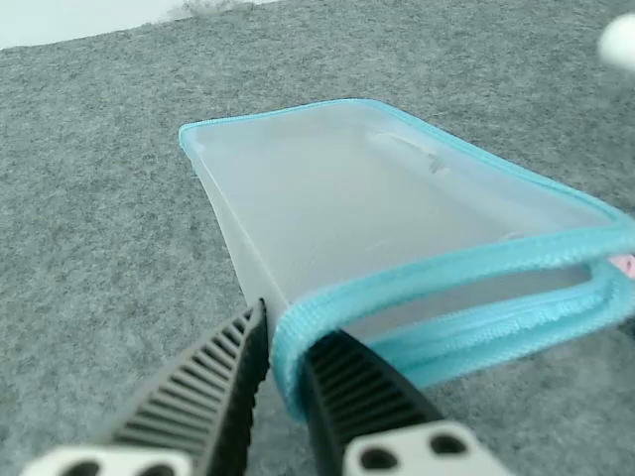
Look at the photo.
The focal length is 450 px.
the spot at pixel (15, 243) vs the spot at pixel (109, 136) nearer: the spot at pixel (15, 243)
the spot at pixel (370, 67) distance from lens: 34.1 centimetres
the spot at pixel (556, 85) depth value: 32.3 centimetres
